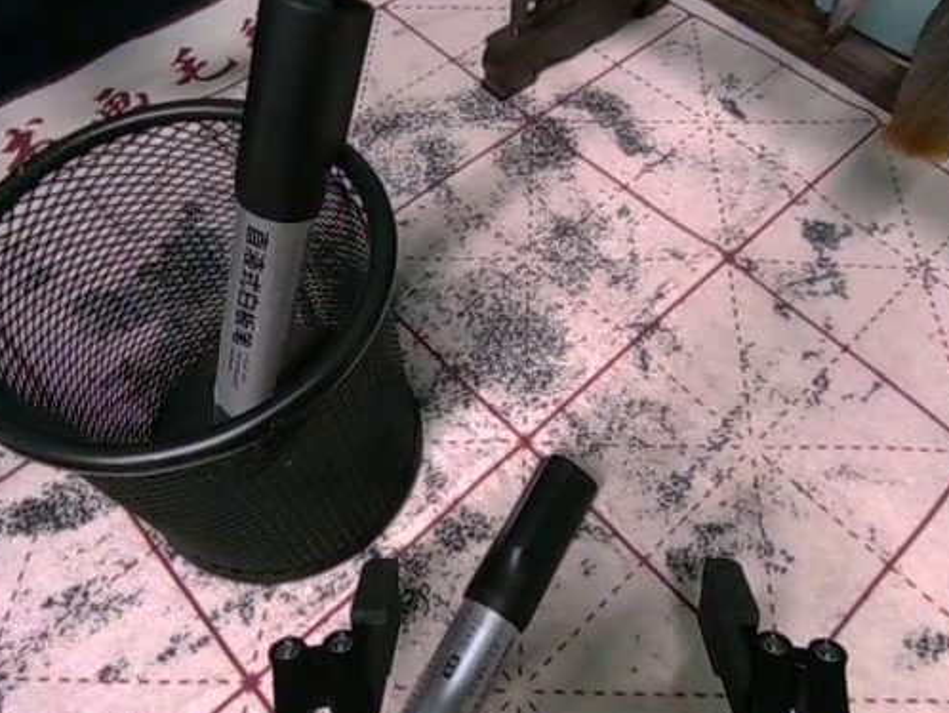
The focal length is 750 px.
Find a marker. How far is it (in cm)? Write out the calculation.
Pixel: (505, 591)
Opposite edges: (463, 603), (520, 633)
Span in pixels = sqrt((520 - 463)**2 + (633 - 603)**2) = 64 px
Real span ~ 1.7 cm
Distance from the camera = focal length * real span / span in pixels = 750 * 1.7 / 64 = 19.9 cm
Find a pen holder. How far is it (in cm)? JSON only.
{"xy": [235, 487], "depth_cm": 15.2}
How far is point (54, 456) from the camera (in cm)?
12.4
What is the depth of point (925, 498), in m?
0.224
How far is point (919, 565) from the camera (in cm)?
21.4
